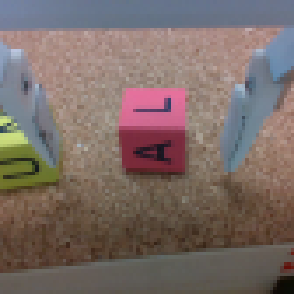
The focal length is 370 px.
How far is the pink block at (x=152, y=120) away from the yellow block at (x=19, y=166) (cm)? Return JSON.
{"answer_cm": 7.6}

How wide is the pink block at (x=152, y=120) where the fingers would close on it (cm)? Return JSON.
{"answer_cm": 3.3}

